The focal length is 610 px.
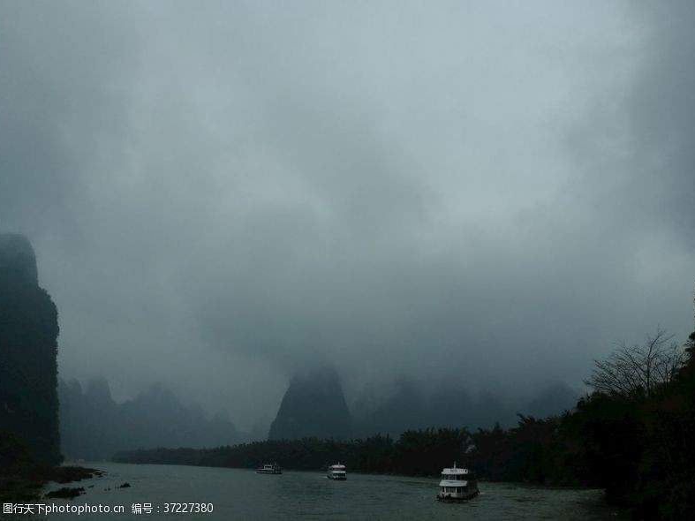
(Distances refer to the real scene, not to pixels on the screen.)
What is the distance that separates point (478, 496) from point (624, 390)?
2008 cm

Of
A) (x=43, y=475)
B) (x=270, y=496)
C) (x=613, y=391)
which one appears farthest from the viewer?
(x=43, y=475)

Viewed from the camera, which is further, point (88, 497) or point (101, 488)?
point (101, 488)

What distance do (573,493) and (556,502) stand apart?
14.0 m

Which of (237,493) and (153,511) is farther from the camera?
(237,493)

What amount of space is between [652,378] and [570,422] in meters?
7.44

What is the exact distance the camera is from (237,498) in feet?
175

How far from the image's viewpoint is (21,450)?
233 feet

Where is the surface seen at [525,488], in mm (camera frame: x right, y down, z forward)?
(21783, 27873, 74582)

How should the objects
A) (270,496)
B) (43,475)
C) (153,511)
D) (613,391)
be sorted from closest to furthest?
(153,511) < (613,391) < (270,496) < (43,475)

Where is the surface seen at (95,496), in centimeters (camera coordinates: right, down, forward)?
(-2042, 1916, 4952)

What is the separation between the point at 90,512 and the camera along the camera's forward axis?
37.1 metres

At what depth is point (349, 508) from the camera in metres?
46.1

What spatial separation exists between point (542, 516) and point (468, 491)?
15.6 meters

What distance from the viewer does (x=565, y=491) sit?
67708 millimetres

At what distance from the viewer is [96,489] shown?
5777 cm

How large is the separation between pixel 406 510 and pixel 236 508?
12441 millimetres

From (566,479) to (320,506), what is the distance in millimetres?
36733

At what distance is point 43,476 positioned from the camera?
66.1 meters

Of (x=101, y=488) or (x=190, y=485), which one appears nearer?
(x=101, y=488)

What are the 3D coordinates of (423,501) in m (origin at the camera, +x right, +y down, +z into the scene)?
(6.74, 21.37, 54.23)

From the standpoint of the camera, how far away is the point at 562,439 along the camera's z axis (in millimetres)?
55735

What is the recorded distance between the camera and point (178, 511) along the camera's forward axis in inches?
1557
